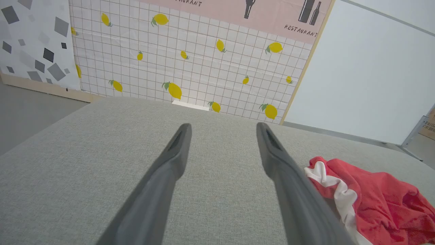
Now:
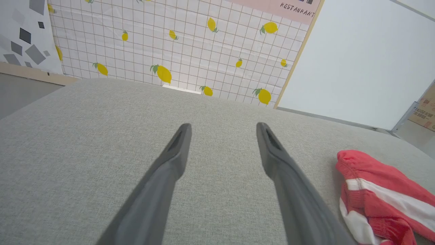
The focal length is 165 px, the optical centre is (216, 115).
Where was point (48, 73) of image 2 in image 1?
[66, 89]
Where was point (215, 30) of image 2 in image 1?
[223, 50]
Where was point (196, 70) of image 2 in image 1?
[205, 87]
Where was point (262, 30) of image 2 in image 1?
[267, 50]
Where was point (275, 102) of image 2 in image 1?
[281, 117]
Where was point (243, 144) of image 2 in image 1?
[251, 160]
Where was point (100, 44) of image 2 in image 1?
[117, 63]
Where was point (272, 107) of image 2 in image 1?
[278, 122]
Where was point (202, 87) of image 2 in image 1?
[210, 103]
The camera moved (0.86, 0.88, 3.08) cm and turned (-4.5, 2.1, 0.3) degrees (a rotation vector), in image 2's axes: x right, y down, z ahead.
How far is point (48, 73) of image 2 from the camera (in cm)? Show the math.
Same point in image 1: (66, 89)
Lens distortion: too large to triangulate
Depth ≈ 90.7 cm
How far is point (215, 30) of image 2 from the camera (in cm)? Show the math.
Same point in image 1: (223, 50)
Lens distortion: small
Corrected for the turn = (223, 50) rotated by (4.5, -2.1, -0.3) degrees = (217, 35)
Parallax in y = 35 - 30 = 5 px, too small to triangulate
Depth ≈ 79.4 cm
